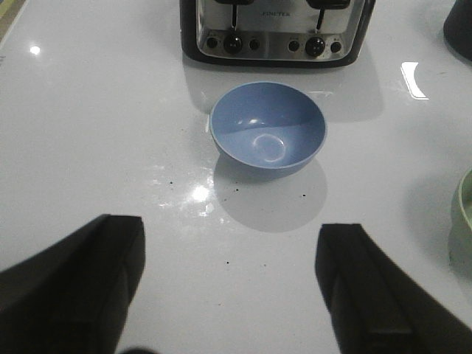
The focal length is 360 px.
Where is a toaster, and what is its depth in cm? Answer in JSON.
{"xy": [297, 33], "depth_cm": 50.6}
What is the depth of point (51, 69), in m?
0.543
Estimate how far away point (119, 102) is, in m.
0.507
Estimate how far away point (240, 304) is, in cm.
35.1
